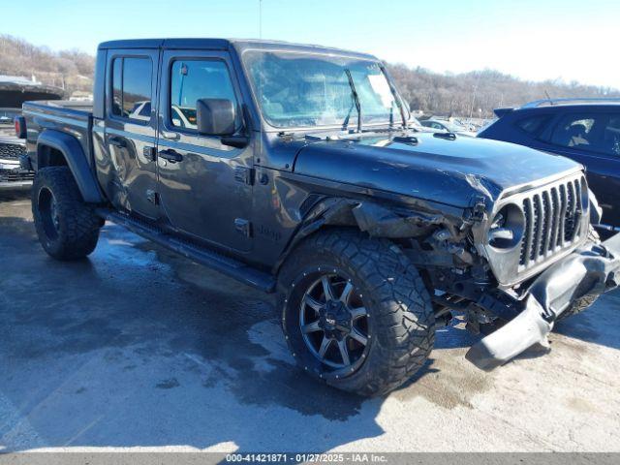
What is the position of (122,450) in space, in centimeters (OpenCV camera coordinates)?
(-94, 110, 262)

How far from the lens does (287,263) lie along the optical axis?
3260 millimetres

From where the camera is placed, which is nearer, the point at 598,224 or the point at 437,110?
the point at 598,224

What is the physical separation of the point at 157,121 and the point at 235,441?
8.34 ft

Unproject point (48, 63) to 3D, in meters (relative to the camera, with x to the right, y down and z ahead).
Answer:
(-23.40, -15.15, 46.69)

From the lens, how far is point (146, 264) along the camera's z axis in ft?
17.8

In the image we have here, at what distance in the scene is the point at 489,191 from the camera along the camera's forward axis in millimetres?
2598

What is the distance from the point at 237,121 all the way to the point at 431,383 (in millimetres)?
2107

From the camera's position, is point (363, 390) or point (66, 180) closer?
point (363, 390)

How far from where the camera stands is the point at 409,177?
2.73 m

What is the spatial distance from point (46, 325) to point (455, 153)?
318 centimetres

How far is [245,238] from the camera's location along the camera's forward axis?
3.63 m

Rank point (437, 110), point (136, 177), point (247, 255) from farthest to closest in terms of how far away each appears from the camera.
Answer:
point (437, 110), point (136, 177), point (247, 255)

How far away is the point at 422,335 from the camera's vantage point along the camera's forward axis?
2.78 meters

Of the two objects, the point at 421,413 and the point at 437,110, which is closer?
the point at 421,413

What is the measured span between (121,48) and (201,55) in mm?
1234

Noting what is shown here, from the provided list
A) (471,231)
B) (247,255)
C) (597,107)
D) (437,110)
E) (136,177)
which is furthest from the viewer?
(437,110)

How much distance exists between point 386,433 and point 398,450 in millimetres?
147

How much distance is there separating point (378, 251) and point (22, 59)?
53.3 m

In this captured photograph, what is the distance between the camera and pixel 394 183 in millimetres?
2768

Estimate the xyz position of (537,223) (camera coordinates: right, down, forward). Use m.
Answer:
(1.30, -0.05, 2.98)

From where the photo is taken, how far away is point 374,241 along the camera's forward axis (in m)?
2.89

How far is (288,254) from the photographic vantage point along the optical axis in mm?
3289
